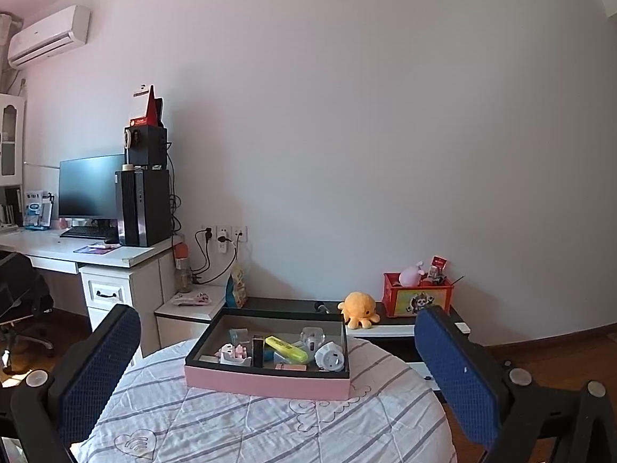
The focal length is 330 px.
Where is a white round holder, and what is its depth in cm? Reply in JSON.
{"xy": [330, 356], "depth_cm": 53.7}
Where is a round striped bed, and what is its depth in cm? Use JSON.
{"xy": [259, 452], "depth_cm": 36.5}
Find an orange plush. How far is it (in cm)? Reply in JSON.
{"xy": [359, 306], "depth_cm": 139.8}
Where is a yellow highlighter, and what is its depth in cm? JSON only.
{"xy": [285, 346], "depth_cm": 58.1}
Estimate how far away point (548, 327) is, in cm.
151.2
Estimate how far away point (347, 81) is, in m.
1.583
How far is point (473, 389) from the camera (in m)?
0.070
